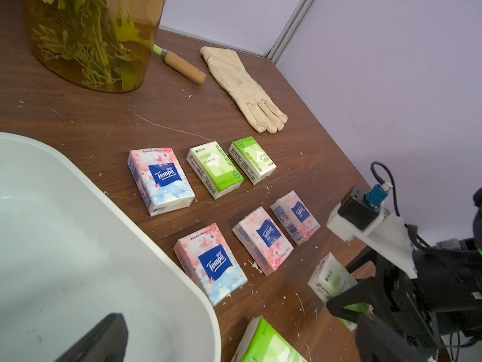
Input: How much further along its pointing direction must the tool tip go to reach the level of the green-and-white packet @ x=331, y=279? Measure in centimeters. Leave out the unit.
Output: 14.3
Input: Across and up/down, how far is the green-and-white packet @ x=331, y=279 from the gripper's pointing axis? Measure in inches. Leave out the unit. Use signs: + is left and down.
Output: -4.2, 5.1
